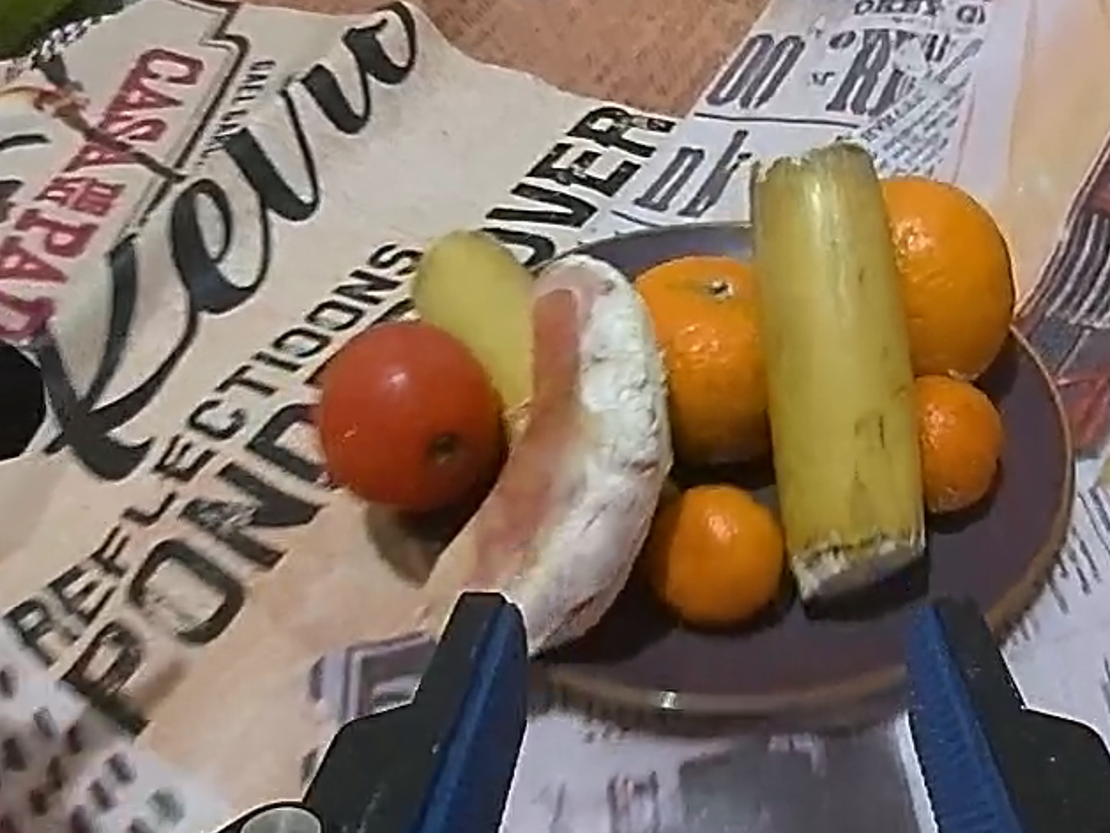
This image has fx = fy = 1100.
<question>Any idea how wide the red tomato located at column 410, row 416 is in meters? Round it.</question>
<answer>0.05</answer>
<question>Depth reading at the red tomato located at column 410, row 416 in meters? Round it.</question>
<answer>0.27</answer>
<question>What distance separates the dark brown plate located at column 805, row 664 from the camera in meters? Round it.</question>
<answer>0.26</answer>
